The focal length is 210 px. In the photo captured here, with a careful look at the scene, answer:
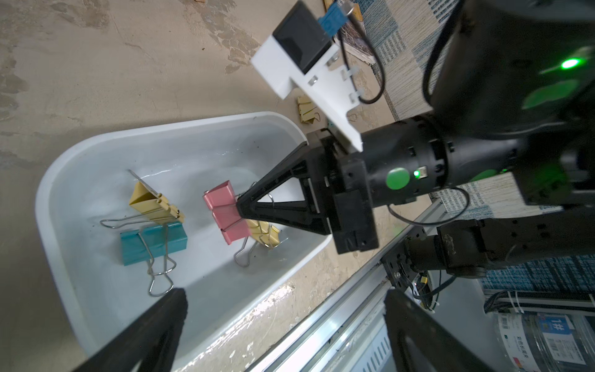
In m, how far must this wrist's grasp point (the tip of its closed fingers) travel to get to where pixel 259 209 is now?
0.09

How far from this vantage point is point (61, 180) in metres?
0.13

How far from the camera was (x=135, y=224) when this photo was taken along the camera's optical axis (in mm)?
194

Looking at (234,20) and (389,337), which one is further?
(234,20)

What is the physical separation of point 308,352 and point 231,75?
0.39m

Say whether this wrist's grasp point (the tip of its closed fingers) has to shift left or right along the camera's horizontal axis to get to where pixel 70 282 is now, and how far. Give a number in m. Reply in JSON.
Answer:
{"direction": "left", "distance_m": 0.127}

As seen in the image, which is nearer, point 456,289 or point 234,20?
point 234,20

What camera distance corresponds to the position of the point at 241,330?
0.23 m

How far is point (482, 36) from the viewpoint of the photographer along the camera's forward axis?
0.09 m

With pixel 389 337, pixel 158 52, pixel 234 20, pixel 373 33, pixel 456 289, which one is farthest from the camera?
pixel 373 33

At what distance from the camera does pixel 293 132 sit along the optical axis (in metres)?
0.27

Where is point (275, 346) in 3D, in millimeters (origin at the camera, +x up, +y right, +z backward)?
(-184, -14, -247)

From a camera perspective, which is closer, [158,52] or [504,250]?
[158,52]

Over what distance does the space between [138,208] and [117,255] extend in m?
0.05

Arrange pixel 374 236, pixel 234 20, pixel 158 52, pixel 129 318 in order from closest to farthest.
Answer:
pixel 374 236, pixel 129 318, pixel 158 52, pixel 234 20

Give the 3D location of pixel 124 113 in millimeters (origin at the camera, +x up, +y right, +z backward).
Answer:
(70, -183, -233)

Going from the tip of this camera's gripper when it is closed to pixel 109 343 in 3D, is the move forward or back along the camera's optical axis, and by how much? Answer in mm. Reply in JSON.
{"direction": "back", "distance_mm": 31}

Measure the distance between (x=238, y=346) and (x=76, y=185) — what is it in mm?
207

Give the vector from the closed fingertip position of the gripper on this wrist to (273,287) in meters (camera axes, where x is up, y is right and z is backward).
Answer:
(-0.038, -0.013, -0.089)

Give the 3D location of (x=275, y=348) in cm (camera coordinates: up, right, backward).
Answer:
(-18.5, -1.3, -24.5)

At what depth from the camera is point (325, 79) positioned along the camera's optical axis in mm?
125

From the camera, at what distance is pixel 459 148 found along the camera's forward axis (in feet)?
0.41

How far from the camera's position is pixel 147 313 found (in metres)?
0.07

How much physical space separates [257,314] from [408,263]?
0.34 meters

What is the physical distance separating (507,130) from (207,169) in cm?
25.2

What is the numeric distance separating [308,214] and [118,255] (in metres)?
0.17

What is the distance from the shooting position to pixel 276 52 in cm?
11.7
